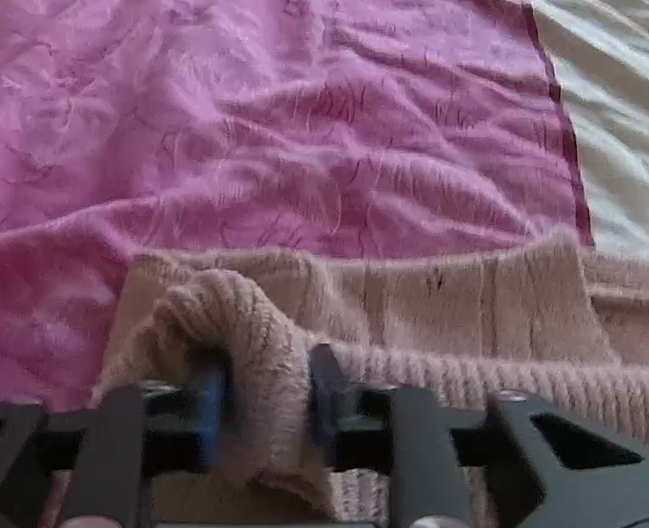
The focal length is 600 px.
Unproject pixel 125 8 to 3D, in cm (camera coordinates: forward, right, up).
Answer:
(36.3, -13.4, 17.4)

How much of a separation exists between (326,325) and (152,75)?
7.09 inches

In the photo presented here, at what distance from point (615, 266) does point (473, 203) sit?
0.254ft

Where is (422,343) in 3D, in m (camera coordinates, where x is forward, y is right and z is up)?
(0.222, 0.037, -0.030)

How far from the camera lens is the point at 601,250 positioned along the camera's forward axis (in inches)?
11.14

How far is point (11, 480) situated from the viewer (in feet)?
0.226

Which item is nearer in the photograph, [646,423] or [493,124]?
[646,423]

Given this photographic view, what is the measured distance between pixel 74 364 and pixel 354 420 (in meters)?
0.117

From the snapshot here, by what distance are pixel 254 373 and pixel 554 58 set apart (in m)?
0.385

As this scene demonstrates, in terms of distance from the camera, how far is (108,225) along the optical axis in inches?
8.39

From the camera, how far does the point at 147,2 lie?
0.368 metres

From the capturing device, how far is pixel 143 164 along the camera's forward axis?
249mm

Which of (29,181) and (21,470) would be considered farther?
(29,181)

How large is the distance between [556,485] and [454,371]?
0.325ft

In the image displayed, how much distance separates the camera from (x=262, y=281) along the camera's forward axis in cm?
21.4

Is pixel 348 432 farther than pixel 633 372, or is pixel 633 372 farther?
pixel 633 372

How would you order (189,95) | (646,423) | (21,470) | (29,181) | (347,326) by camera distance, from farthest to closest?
(189,95)
(29,181)
(347,326)
(646,423)
(21,470)

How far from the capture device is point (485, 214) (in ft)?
0.935

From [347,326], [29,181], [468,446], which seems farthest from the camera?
[29,181]

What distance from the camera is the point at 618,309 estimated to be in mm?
248

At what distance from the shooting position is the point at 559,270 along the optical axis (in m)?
0.245

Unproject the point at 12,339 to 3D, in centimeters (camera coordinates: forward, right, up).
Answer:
(18.4, -10.6, -2.8)

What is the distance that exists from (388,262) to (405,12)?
0.933 ft
